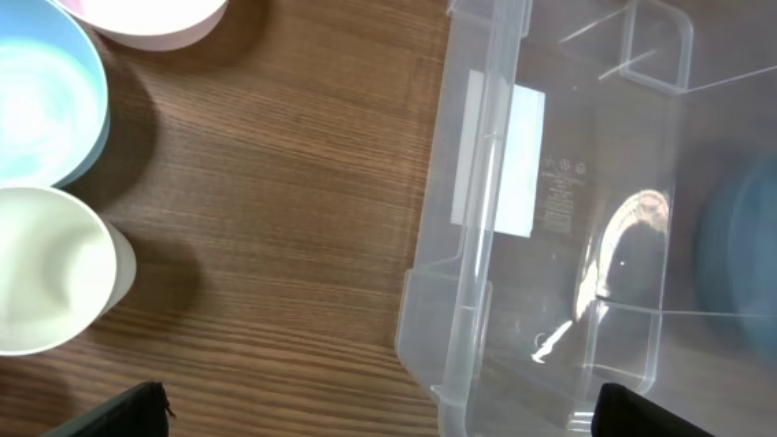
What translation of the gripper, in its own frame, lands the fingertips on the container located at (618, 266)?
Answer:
20.4cm to the right, 11.1cm down and 26.8cm forward
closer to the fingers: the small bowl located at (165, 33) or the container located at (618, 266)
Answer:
the small bowl
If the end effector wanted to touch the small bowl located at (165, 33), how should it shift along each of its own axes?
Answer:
12.5cm to the left, 7.1cm up and 21.0cm forward
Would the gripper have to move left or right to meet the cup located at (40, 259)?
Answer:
left
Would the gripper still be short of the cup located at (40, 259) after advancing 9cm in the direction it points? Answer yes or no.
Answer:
yes
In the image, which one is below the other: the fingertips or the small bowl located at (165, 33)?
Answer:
the fingertips
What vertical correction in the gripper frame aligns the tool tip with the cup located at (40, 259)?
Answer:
5.0cm down
